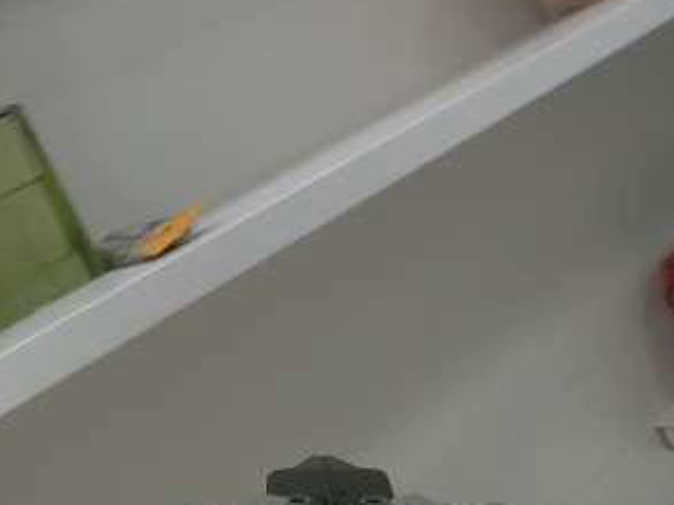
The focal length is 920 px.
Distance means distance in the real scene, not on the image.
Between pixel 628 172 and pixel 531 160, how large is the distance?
0.103 meters

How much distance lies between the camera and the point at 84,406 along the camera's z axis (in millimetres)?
513

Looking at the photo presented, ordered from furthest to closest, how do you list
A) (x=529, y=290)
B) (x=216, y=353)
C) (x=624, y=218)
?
(x=624, y=218)
(x=529, y=290)
(x=216, y=353)

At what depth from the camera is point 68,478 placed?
50.6cm

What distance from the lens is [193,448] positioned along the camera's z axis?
0.546 meters

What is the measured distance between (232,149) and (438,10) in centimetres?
20.8

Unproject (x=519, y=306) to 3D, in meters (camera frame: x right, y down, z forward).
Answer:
(0.132, 0.040, 0.676)

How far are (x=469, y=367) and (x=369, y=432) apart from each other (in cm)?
9.1

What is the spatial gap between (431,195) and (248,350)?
0.176m

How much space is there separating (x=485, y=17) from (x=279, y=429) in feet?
1.159

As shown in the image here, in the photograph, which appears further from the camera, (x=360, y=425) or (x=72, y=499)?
(x=360, y=425)

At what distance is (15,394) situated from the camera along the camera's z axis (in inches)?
11.25

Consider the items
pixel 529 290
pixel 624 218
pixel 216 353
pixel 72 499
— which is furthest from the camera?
pixel 624 218

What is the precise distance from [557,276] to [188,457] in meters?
0.315

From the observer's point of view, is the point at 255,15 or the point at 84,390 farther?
the point at 255,15

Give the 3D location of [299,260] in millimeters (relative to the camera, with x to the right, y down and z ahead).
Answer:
(-25, 5, 589)

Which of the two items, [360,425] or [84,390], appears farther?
[360,425]

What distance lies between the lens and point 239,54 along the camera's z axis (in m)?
0.594

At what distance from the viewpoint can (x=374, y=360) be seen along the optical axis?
611mm

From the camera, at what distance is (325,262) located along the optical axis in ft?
1.965

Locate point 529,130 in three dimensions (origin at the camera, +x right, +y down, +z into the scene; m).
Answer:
(0.143, -0.091, 0.696)

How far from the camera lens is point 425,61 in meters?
0.675

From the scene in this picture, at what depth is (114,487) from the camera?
51.9 cm
